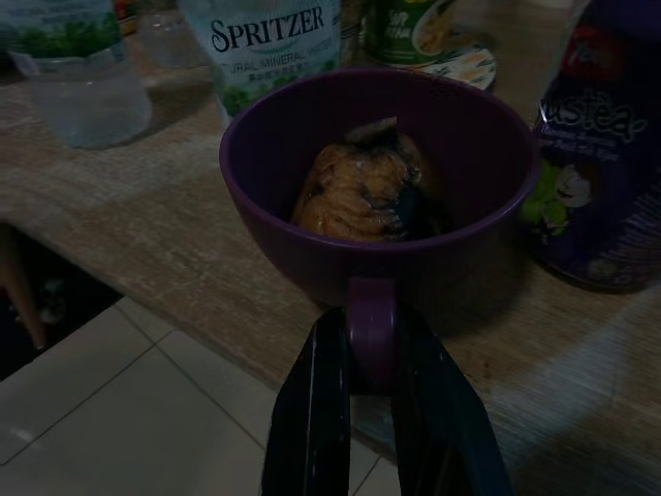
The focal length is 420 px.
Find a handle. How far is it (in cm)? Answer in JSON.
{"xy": [373, 300], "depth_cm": 9.5}
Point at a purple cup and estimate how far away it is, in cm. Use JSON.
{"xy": [334, 274], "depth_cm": 10.6}
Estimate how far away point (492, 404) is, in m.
0.141
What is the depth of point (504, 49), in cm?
37.8
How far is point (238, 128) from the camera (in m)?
0.138
